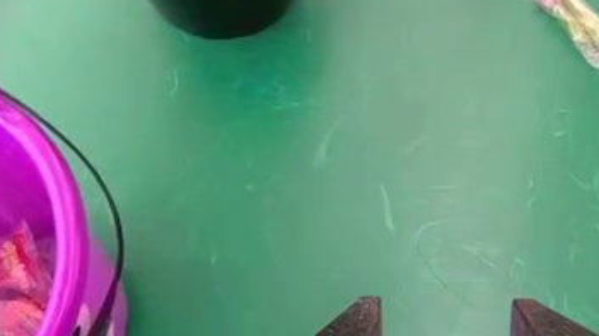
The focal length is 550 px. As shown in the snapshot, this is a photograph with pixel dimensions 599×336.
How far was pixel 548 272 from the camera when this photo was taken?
32.2 cm

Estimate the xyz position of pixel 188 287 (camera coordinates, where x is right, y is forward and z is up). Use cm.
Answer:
(-6.5, 33.9, -7.1)

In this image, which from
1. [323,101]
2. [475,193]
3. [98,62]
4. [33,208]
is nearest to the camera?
[33,208]

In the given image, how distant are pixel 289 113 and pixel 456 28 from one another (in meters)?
0.137

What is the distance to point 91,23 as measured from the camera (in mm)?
420

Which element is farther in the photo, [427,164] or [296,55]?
[296,55]

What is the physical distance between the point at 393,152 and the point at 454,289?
0.098 meters

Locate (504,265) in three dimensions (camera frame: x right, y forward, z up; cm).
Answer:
(12.7, 32.6, -6.0)

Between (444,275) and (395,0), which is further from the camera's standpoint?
(395,0)

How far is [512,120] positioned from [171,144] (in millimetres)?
227

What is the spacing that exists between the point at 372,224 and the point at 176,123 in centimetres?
14.5

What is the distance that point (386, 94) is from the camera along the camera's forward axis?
380mm

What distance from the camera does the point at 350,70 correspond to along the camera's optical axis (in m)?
0.390

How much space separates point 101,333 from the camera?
10.61 inches

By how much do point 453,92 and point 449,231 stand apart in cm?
10.0

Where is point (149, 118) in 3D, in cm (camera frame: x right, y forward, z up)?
(-9.5, 38.7, 3.1)

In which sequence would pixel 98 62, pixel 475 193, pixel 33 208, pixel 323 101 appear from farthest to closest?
pixel 98 62 > pixel 323 101 > pixel 475 193 > pixel 33 208

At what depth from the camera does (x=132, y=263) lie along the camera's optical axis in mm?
348

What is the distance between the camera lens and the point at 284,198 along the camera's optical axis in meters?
0.357

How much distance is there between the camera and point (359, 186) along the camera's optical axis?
0.356 meters

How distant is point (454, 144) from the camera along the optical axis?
362 mm

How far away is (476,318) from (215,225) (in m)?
0.170

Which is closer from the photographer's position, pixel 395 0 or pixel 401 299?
pixel 401 299
